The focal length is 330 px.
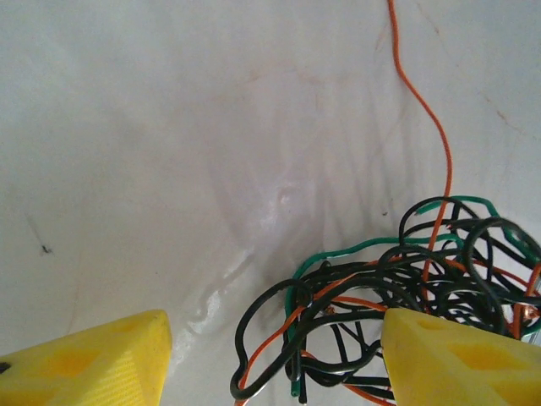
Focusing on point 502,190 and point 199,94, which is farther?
point 502,190

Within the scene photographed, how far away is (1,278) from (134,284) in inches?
1.39

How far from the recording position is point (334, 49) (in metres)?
0.135

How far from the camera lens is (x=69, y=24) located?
92 mm

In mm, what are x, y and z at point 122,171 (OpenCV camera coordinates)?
(-46, -10, 103)

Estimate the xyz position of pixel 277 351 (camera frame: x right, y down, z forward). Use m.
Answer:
(0.003, 0.063, 0.140)

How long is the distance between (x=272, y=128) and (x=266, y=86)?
15 mm

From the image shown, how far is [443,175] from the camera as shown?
179 millimetres

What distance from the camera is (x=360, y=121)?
0.147 m

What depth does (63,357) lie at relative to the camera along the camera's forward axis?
71 mm

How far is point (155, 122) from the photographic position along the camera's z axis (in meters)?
0.106

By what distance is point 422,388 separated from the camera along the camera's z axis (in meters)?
0.071

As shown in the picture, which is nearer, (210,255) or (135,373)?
(135,373)

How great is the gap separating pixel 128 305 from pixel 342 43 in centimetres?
12.9

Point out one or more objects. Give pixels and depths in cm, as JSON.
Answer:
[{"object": "knot", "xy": [397, 288], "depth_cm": 11.9}]

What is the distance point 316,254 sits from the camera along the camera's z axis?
0.472 ft

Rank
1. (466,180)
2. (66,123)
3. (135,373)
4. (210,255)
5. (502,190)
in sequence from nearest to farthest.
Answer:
1. (135,373)
2. (66,123)
3. (210,255)
4. (466,180)
5. (502,190)

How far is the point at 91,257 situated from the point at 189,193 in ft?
0.119
